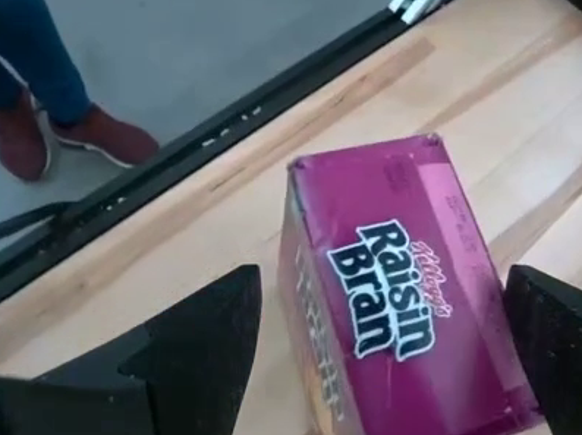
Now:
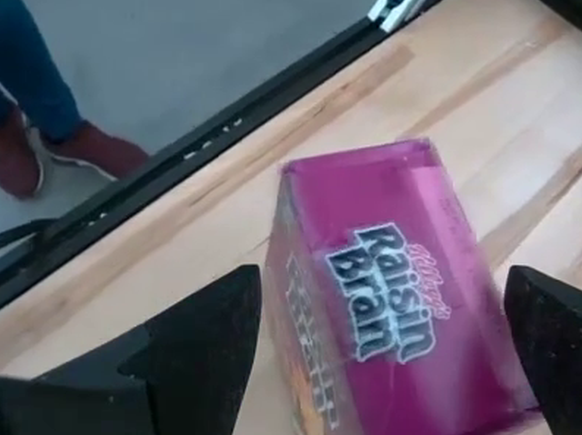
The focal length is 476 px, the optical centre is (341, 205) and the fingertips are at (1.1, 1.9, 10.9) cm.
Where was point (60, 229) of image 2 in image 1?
[80, 212]
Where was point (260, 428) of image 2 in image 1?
[275, 416]
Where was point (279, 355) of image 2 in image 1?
[297, 344]
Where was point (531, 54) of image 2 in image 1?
[552, 51]
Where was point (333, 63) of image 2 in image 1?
[352, 54]
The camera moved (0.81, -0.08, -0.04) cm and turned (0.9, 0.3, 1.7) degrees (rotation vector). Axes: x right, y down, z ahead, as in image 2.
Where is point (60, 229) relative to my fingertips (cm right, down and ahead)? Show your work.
In image 1: (80, 212)
Lens distortion: small
Without the rotation = (80, 212) rotated by (-0.9, -0.3, -1.7) degrees = (77, 227)
Disparity in x = 77 - 60 = 17 px
Pixels from centre = 77 - 341 = -264 px
Depth = (focal length × move right - pixels from centre × move ahead) / disparity = (476 × 0.81 - (-264) × (-0.04)) / 17 = (385.56 - 10.56) / 17 = 375 / 17 = 22.1 cm
Right of the camera = (x - centre x) × depth / focal length = (60 - 341) × 22.1 / 476 = -13.0 cm
Down from the camera = (y - centre y) × depth / focal length = (229 - 205) × 22.1 / 476 = 1.1 cm
From the fingertips = (right, down, depth) - fingertips = (-13.0, 1.1, 22.1) - (1.1, 1.9, 10.9) = (-14.1, -0.8, 11.2) cm
If I closed now, would that point be between the fingertips? no
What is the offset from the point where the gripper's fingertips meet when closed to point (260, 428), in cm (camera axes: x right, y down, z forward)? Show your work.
In image 1: (275, 416)
Lens distortion: small, but the parallax is too slight for a reliable depth
Depth ≈ 19.6 cm
Right of the camera = (x - centre x) × depth / focal length = (260 - 341) × 19.6 / 476 = -3.3 cm
Down from the camera = (y - centre y) × depth / focal length = (428 - 205) × 19.6 / 476 = 9.2 cm
From the fingertips = (right, down, depth) - fingertips = (-3.3, 9.2, 19.6) - (1.1, 1.9, 10.9) = (-4.4, 7.3, 8.7) cm
If I closed now, would that point be between the fingertips? no
